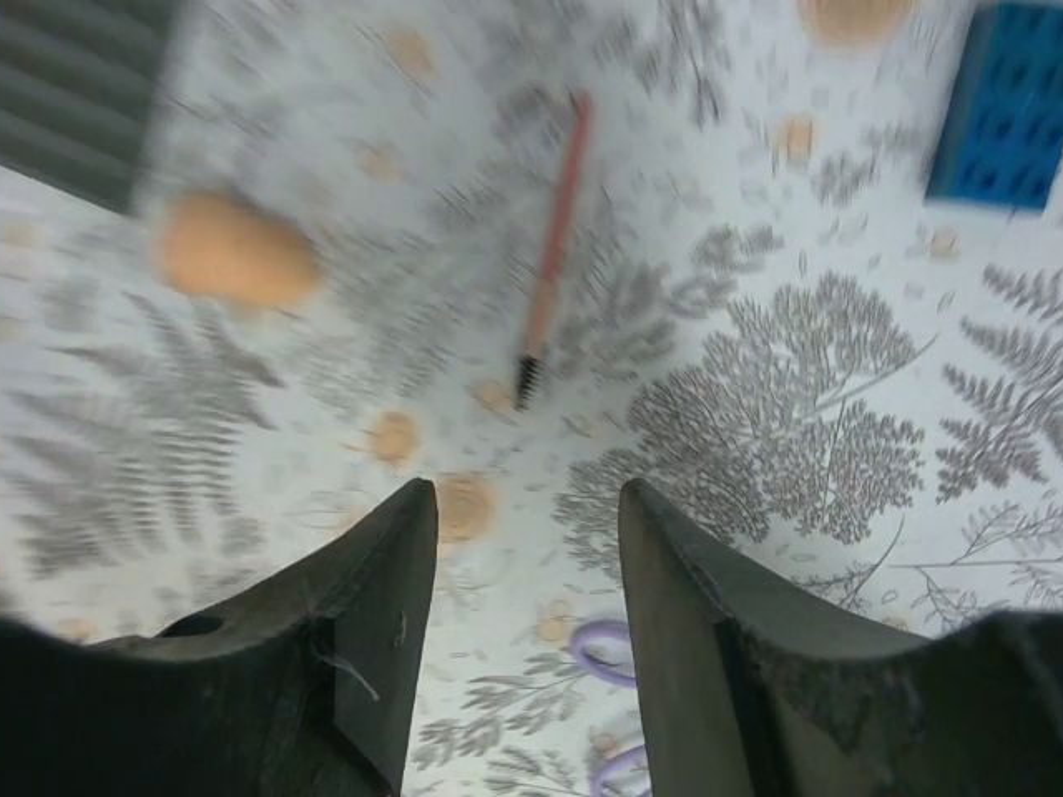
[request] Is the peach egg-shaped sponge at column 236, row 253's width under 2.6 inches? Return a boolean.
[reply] True
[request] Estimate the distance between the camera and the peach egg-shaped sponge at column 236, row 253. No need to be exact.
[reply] 10 inches.
